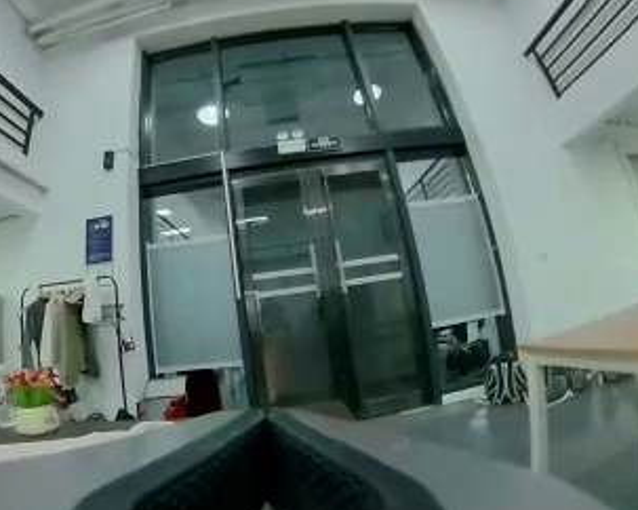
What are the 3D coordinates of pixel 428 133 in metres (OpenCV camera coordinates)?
(1.176, -1.266, 3.236)

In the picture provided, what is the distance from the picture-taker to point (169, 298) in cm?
276.6

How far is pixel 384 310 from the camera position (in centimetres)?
288.3

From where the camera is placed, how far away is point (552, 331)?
2665 mm

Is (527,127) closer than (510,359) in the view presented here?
No

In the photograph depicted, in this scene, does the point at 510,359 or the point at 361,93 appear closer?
the point at 510,359

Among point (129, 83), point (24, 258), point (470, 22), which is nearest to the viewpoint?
point (24, 258)

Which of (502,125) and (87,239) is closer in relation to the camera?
(87,239)

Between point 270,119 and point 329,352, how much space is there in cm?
246.5

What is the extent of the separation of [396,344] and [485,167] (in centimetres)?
193.4

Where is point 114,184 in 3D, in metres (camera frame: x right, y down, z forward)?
(-1.919, -0.688, 2.592)

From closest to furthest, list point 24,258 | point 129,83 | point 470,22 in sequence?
1. point 24,258
2. point 129,83
3. point 470,22

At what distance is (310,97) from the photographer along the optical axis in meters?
3.356

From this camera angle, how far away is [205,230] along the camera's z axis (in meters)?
2.929

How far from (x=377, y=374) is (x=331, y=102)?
2.840 metres

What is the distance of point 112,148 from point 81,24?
1857 mm

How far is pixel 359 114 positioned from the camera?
3355 mm

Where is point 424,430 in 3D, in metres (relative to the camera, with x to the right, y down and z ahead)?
(0.839, 1.333, 2.250)

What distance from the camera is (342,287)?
2.884 metres

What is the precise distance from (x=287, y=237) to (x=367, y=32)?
2.929 metres

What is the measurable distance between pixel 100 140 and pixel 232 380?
275.4 centimetres

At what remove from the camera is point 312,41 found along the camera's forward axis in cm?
353.9

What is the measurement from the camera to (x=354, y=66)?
11.333ft
